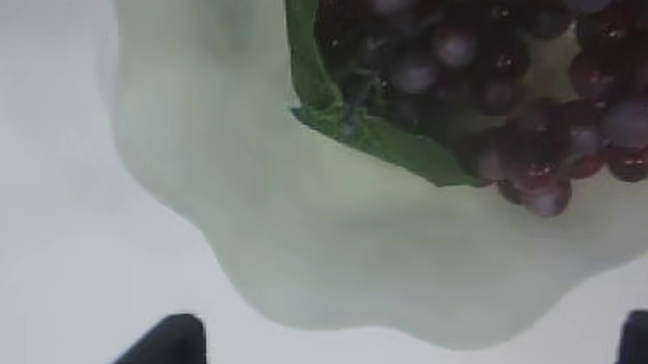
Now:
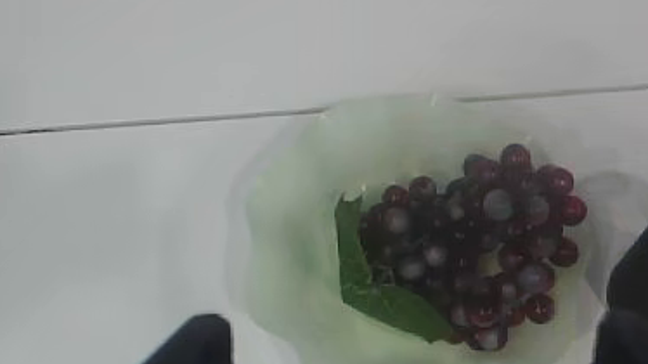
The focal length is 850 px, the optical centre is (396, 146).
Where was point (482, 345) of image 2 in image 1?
[527, 203]
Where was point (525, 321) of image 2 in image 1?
[604, 172]
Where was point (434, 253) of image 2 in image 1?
[453, 46]
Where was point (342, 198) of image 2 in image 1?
out of view
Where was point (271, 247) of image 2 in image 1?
[161, 31]
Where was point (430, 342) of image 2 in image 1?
[440, 186]
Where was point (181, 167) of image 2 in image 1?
out of view
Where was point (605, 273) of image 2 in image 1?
out of view
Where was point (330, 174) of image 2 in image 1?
out of view
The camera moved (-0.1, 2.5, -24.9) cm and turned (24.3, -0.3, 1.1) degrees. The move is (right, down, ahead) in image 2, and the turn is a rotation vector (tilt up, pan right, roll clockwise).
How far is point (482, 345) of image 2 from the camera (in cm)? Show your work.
Match in image 1: (527, 203)
Lens distortion: small
Corrected for the turn = (527, 203) rotated by (-24.3, 0.3, -1.1) degrees = (554, 598)
Parallax in y = 598 - 345 = 253 px
Pixels from centre = 598 - 146 = 452 px
Depth = (focal length * move down - pixels from centre * move ahead) / parallax = (850 * 2.5 - 452 * (-24.9)) / 253 = (2125 - (-11254.8)) / 253 = 13379.8 / 253 = 52.9 cm
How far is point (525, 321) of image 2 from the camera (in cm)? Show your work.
Match in image 1: (604, 172)
Lens distortion: small
Corrected for the turn = (604, 172) rotated by (-24.3, 0.3, -1.1) degrees = (637, 557)
Parallax in y = 557 - 321 = 236 px
Pixels from centre = 557 - 146 = 411 px
Depth = (focal length * move down - pixels from centre * move ahead) / parallax = (850 * 2.5 - 411 * (-24.9)) / 236 = (2125 - (-10233.9)) / 236 = 12358.9 / 236 = 52.4 cm
